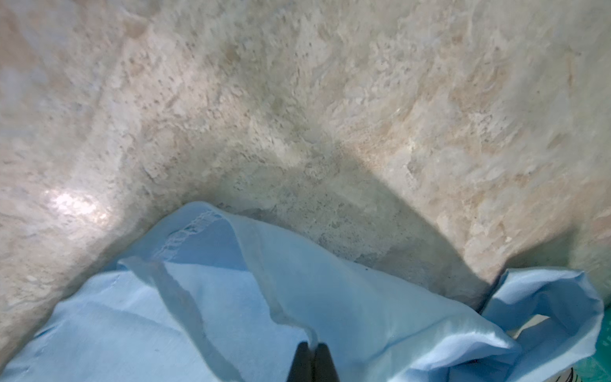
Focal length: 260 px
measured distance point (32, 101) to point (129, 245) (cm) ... 6
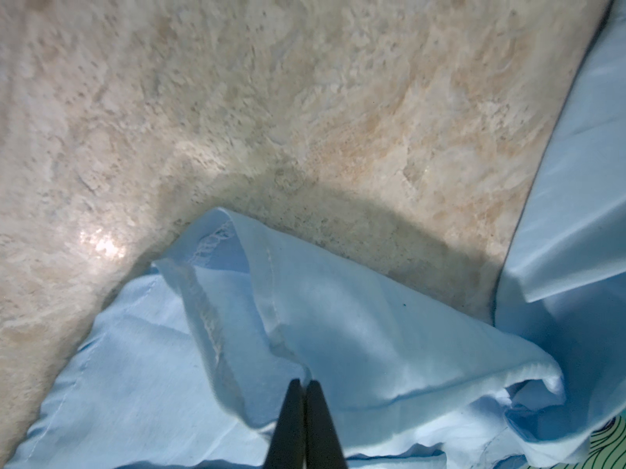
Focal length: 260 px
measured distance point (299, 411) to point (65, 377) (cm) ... 12
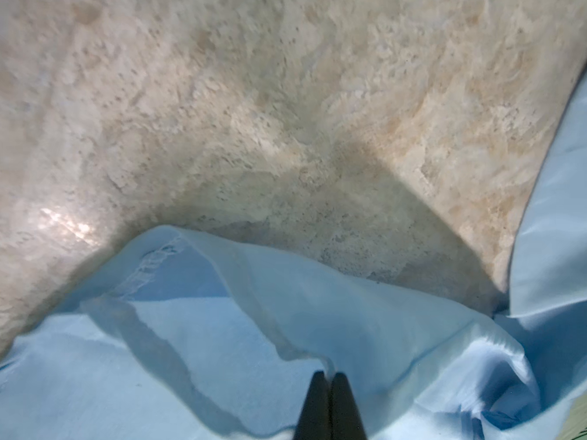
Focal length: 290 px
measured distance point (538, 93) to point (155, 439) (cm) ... 26
